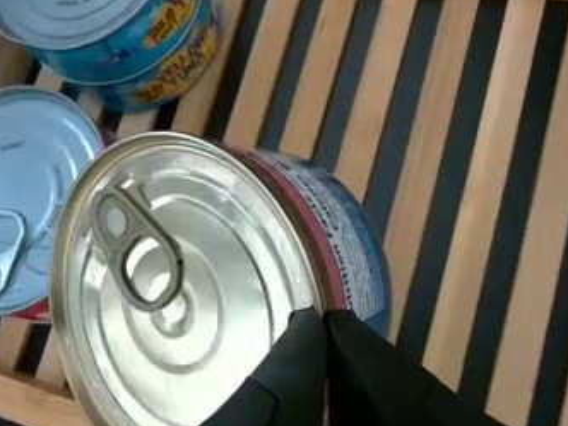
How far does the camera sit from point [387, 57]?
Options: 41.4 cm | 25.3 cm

25.3 cm

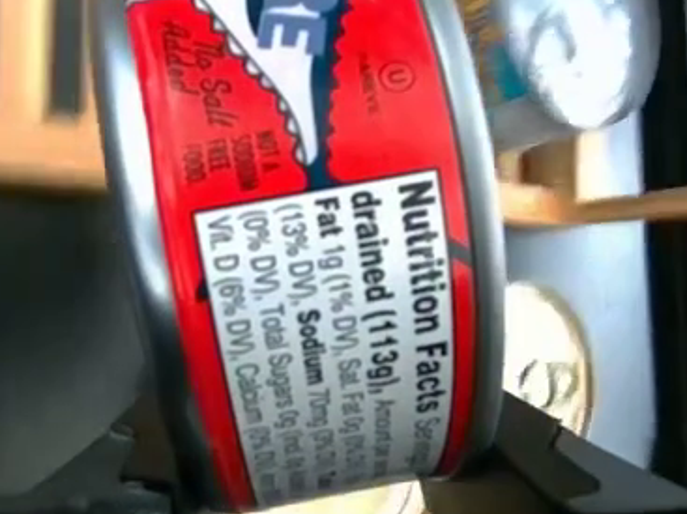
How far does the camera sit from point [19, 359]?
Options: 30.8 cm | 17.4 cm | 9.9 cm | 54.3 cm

17.4 cm

